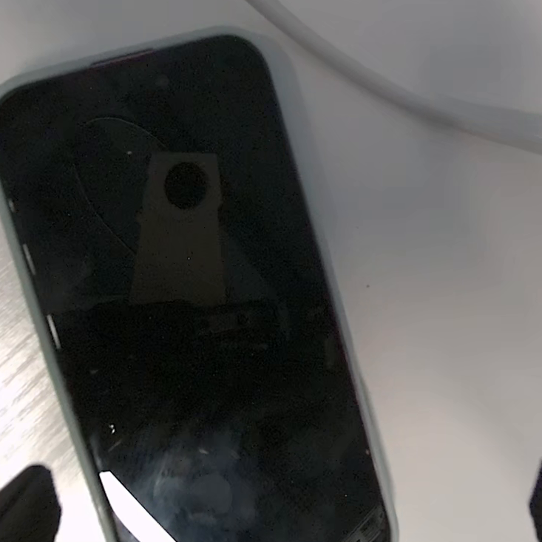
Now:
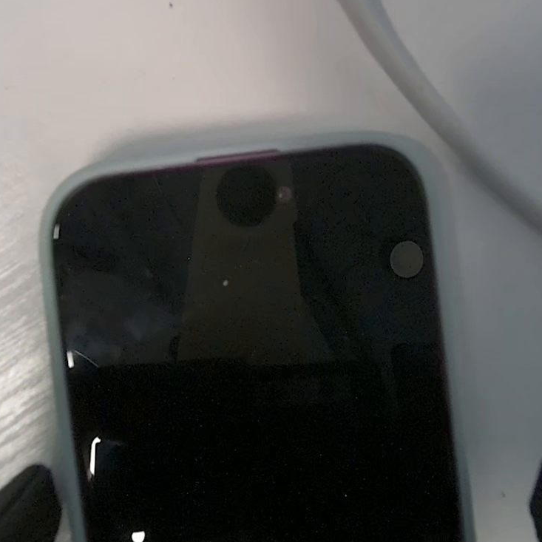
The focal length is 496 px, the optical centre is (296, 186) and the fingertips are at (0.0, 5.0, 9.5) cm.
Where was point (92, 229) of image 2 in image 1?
[17, 128]
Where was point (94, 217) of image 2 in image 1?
[19, 119]
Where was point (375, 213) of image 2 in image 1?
[236, 90]
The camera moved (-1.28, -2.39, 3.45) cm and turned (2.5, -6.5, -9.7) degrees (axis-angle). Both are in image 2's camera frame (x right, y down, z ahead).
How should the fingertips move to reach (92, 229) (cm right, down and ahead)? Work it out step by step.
In image 1: (17, 128)
Lens distortion: small
Corrected for the turn = (17, 128) rotated by (-2.5, 6.5, 9.7) degrees = (99, 113)
Shift in y = 113 - 229 = -116 px
Pixels from centre = 113 - 186 = -73 px
Depth = (focal length · move down - pixels from centre · move ahead) / shift = (496 · (-2.39) - (-73) · 3.45) / (-116) = (-1185.44 - (-251.85)) / (-116) = -933.59 / (-116) = 8.0 cm
Right of the camera = (x - centre x) · depth / focal length = (92 - 296) · 8.0 / 496 = -3.3 cm
Down from the camera = (y - centre y) · depth / focal length = (229 - 186) · 8.0 / 496 = 0.7 cm
Offset = (right, down, depth) - fingertips = (-3.3, 0.7, 8.0) - (0.0, 5.0, 9.5) = (-3.3, -4.3, -1.5) cm
Would closing now pinch that exact spot? no
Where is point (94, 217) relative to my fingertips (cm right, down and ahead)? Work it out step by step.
In image 1: (19, 119)
Lens distortion: small
Corrected for the turn = (19, 119) rotated by (-2.5, 6.5, 9.7) degrees = (102, 105)
Shift in y = 105 - 217 = -112 px
Pixels from centre = 105 - 186 = -81 px
Depth = (focal length · move down - pixels from centre · move ahead) / shift = (496 · (-2.39) - (-81) · 3.45) / (-112) = (-1185.44 - (-279.45)) / (-112) = -905.99 / (-112) = 8.1 cm
Right of the camera = (x - centre x) · depth / focal length = (94 - 296) · 8.1 / 496 = -3.3 cm
Down from the camera = (y - centre y) · depth / focal length = (217 - 186) · 8.1 / 496 = 0.5 cm
Offset = (right, down, depth) - fingertips = (-3.3, 0.5, 8.1) - (0.0, 5.0, 9.5) = (-3.3, -4.5, -1.4) cm
Would closing now pinch that exact spot? no
